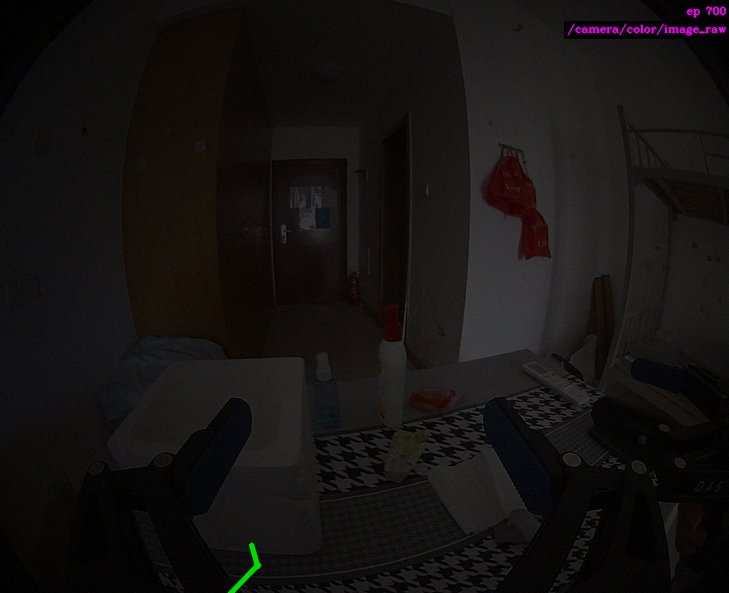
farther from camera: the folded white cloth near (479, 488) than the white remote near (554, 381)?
No.

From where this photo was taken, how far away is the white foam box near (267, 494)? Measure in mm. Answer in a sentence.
The z-distance from the camera to the white foam box near (267, 494) is 172 millimetres.

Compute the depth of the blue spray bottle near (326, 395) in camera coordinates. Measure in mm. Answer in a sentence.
The z-distance from the camera to the blue spray bottle near (326, 395) is 419 millimetres.

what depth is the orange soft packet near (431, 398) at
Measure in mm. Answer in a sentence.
The camera is separated from the orange soft packet near (431, 398) by 474 millimetres.

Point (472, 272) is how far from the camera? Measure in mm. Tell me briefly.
The z-distance from the camera to point (472, 272) is 1414 millimetres.

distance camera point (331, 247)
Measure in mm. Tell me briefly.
In camera coordinates, point (331, 247) has a depth of 3748 millimetres.

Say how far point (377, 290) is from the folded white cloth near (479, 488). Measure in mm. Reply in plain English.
Straight-line distance, point (377, 290) to the folded white cloth near (479, 488): 2878 millimetres.

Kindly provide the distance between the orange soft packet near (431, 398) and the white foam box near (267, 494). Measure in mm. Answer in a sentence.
A string stretched from the orange soft packet near (431, 398) to the white foam box near (267, 494) would measure 357 millimetres.

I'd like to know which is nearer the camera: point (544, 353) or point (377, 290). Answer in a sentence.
Of point (377, 290) and point (544, 353), the one nearer the lens is point (544, 353).

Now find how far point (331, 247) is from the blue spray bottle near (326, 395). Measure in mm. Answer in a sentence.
The real-world distance between the blue spray bottle near (326, 395) and point (331, 247) is approximately 3526 millimetres.

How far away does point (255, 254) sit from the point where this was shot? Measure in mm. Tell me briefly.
Looking through the camera, point (255, 254) is about 2284 millimetres away.

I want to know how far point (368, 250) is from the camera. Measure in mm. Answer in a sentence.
From where the picture was taken, point (368, 250) is about 3345 millimetres away.

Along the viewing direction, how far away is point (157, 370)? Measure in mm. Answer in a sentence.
The estimated depth of point (157, 370) from the camera is 982 millimetres.

